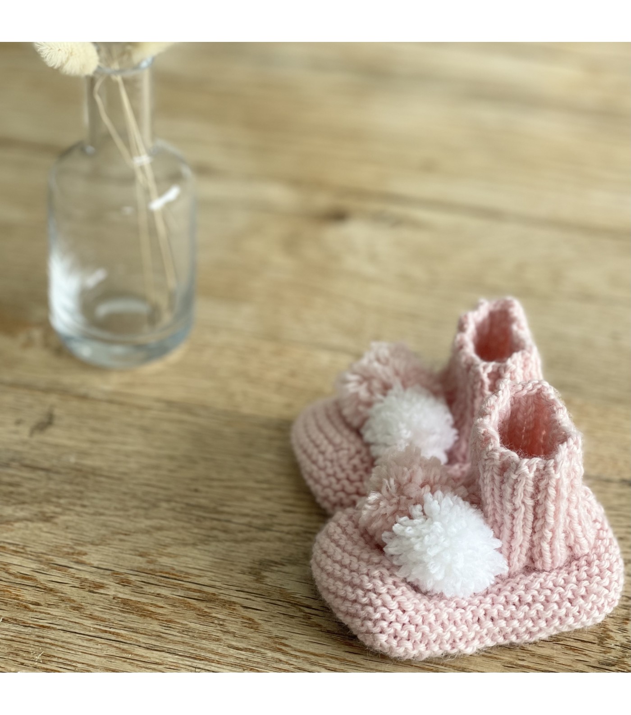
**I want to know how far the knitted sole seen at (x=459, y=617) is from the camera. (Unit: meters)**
0.445 m

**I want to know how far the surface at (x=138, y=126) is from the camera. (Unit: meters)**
0.542 m

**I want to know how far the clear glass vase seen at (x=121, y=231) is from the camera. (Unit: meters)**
0.568 m

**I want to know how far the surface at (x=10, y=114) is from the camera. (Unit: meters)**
0.738 m

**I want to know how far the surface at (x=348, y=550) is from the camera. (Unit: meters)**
0.459 m

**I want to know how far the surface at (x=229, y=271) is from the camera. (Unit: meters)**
0.639 m

